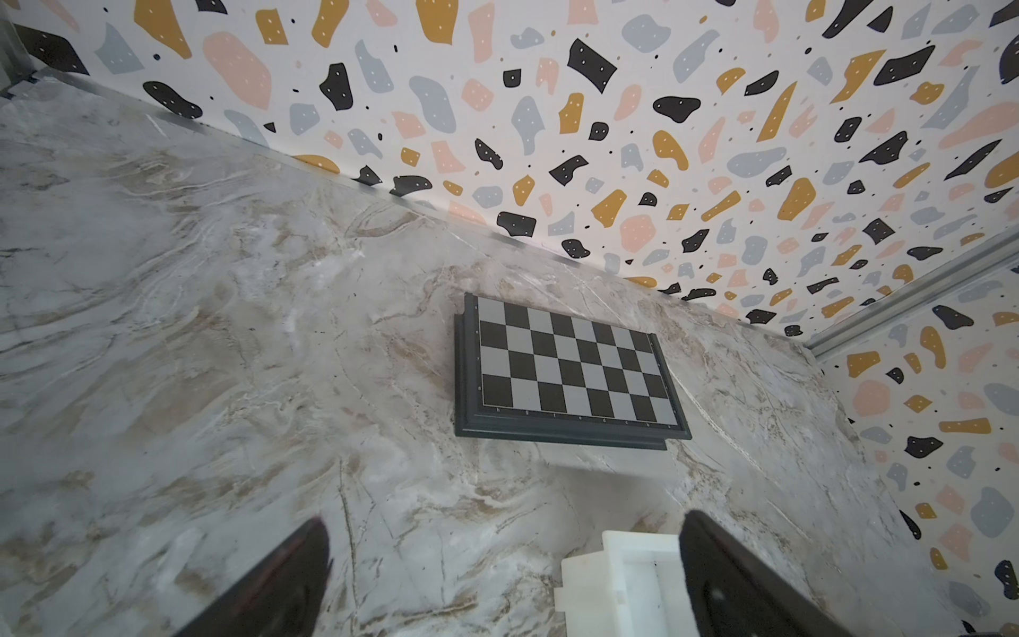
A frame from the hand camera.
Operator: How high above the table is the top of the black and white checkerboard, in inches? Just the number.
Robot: 1.6
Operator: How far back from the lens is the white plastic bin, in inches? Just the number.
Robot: 12.1
